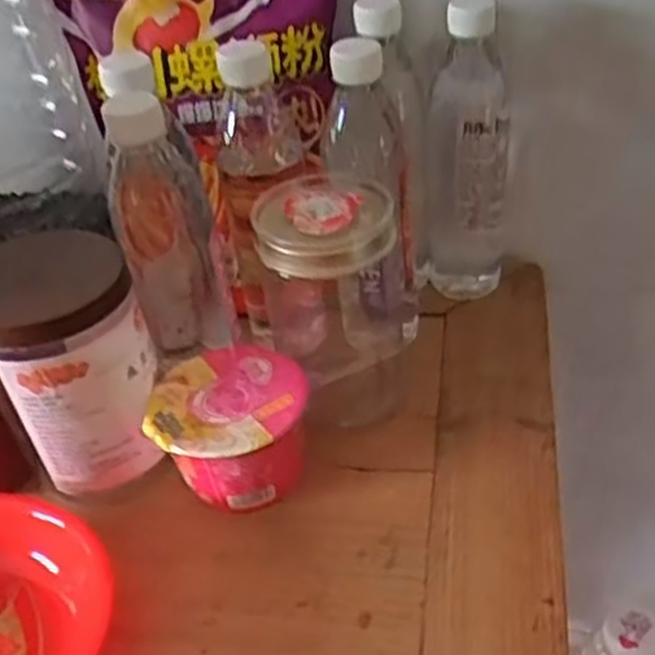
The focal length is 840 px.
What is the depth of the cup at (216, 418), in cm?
53.9
